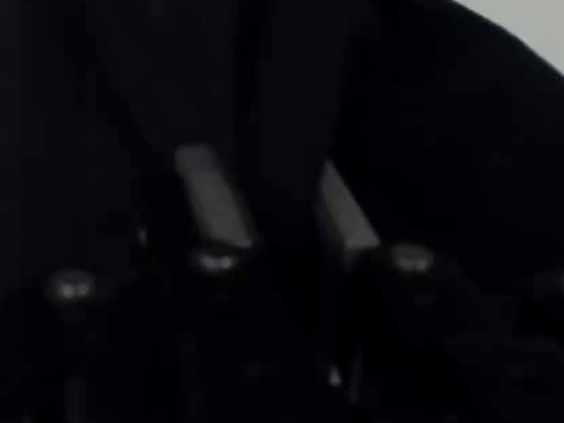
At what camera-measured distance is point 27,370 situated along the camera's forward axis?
10.4cm

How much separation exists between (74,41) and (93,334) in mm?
63

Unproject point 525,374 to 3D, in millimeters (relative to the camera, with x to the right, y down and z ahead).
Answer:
(23, 16, 109)

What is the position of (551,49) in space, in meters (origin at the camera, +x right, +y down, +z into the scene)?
(0.121, -0.076, 0.492)

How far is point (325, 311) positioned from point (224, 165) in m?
0.025

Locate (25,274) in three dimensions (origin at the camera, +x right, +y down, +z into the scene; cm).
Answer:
(-3.9, 1.0, 15.2)

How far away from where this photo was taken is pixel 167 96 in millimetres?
155

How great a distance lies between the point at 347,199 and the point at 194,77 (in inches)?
1.16

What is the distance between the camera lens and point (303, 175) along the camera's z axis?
158 mm

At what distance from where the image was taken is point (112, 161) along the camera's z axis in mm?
155

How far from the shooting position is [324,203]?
0.503 ft

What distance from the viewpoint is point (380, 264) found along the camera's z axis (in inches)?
5.36

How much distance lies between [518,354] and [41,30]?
0.292 feet

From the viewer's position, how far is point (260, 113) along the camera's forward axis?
0.156 metres

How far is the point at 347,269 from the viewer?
142mm

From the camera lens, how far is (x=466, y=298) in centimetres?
13.1
